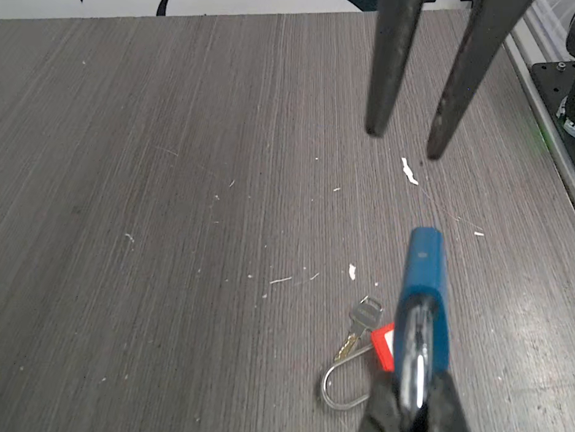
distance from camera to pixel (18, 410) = 35 cm
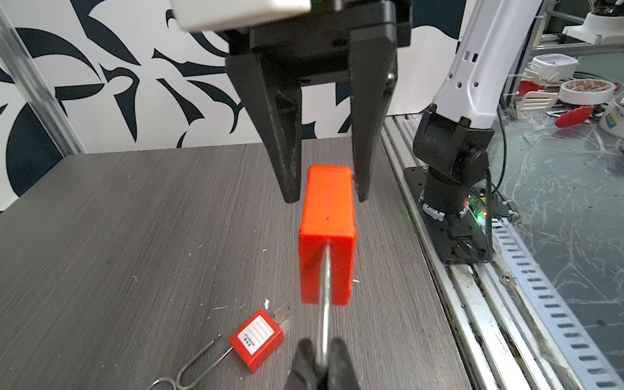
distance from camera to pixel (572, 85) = 66 cm
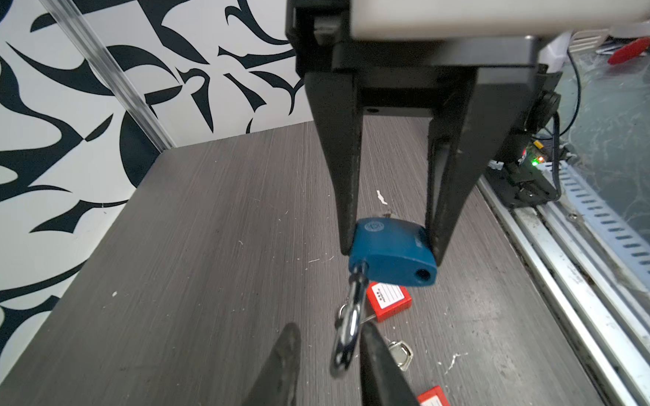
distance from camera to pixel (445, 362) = 26 cm
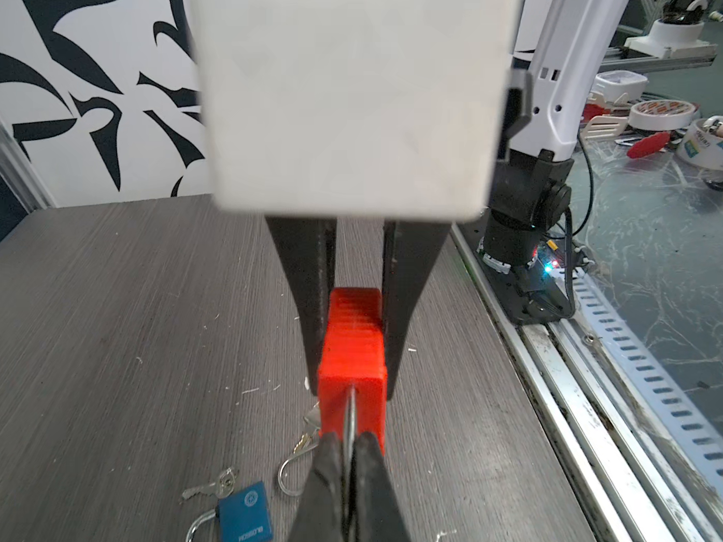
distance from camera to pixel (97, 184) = 64 cm
